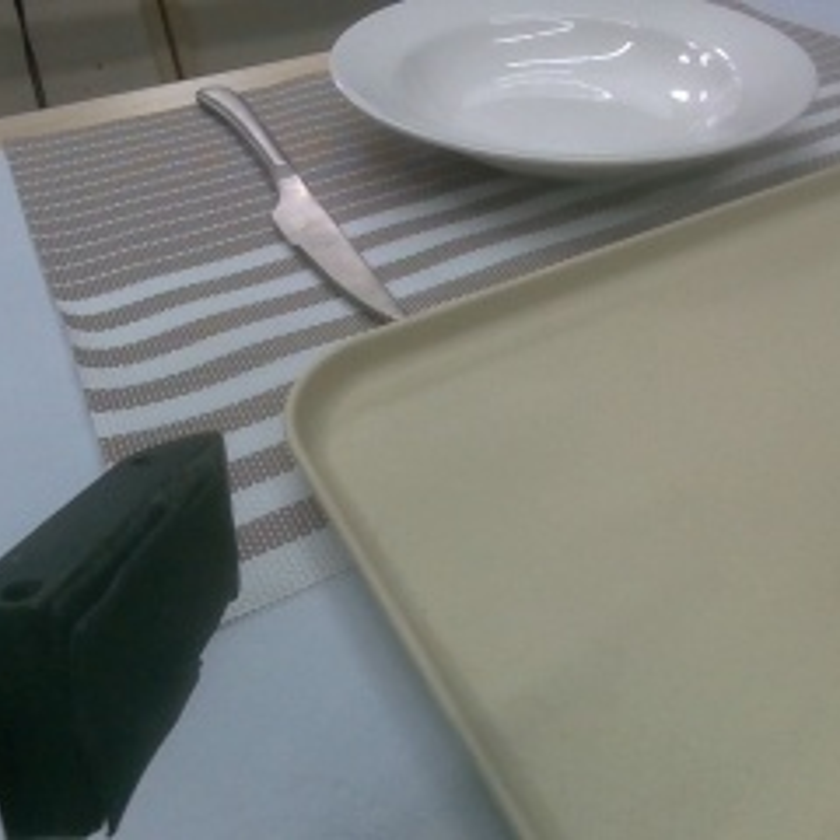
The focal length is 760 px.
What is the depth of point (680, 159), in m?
0.267
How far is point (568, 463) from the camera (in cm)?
20.6
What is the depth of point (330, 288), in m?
0.267
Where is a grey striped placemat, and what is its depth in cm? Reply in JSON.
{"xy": [201, 313], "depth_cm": 25.6}
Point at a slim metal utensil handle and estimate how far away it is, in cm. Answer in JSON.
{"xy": [222, 99], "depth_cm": 37.4}
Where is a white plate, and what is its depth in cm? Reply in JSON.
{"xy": [572, 89], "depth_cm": 37.2}
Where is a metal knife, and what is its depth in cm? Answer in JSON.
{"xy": [309, 229], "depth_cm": 29.0}
